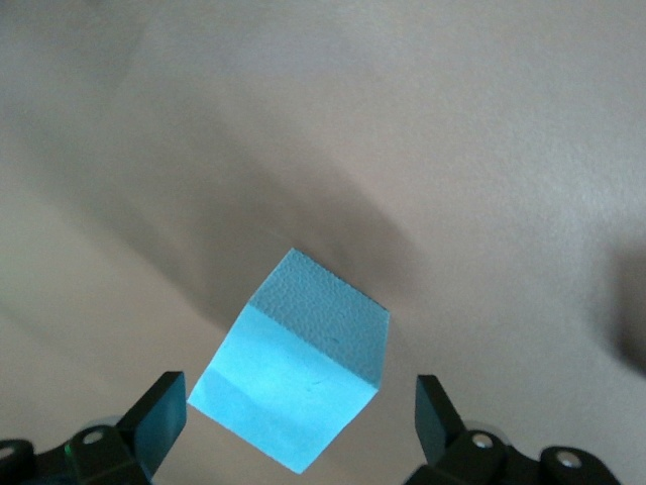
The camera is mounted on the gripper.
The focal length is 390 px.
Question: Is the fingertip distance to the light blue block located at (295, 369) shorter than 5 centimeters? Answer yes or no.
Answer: yes

